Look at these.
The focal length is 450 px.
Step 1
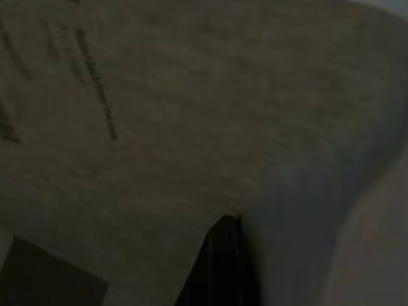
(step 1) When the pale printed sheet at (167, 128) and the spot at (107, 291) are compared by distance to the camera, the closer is the pale printed sheet at (167, 128).
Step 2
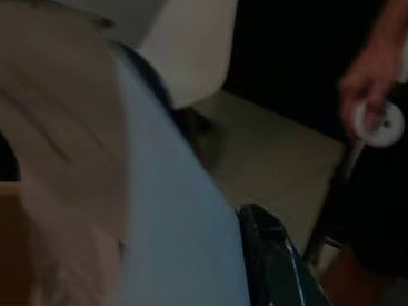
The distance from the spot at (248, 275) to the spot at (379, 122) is 62 centimetres.
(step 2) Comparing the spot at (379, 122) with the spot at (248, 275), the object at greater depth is the spot at (379, 122).
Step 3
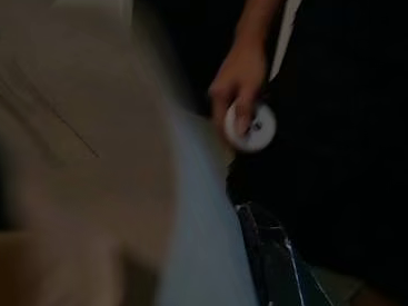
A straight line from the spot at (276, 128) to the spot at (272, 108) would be 3 centimetres long.
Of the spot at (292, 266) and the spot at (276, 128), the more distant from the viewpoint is the spot at (276, 128).
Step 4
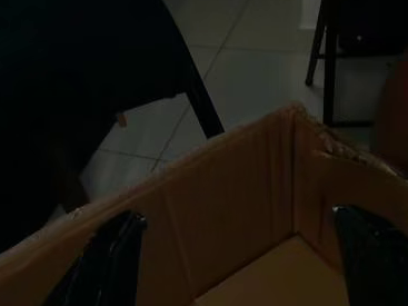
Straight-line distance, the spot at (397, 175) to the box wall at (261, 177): 10 centimetres.
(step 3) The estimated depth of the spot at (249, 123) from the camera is 66 centimetres.
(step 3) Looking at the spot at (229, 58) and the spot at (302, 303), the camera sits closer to the spot at (302, 303).
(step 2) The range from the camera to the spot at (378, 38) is 64 centimetres.
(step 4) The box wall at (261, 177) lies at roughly 36 centimetres from the camera.
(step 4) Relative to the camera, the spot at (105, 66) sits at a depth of 44 centimetres.
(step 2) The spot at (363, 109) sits 64 centimetres from the camera.
